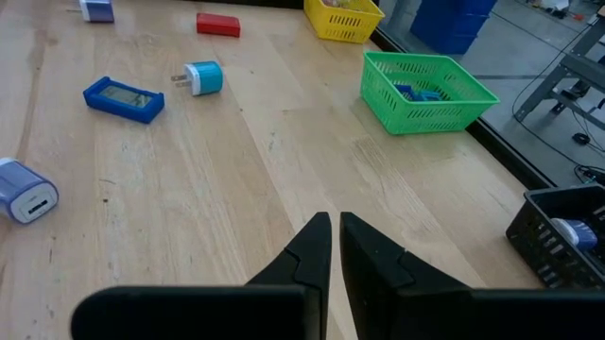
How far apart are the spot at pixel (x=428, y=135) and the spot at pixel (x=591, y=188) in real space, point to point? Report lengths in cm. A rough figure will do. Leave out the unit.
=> 17
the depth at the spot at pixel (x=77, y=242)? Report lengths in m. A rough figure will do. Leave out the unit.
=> 0.21
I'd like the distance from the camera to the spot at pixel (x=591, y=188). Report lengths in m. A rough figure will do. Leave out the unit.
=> 0.30
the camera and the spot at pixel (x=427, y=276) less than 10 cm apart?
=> yes
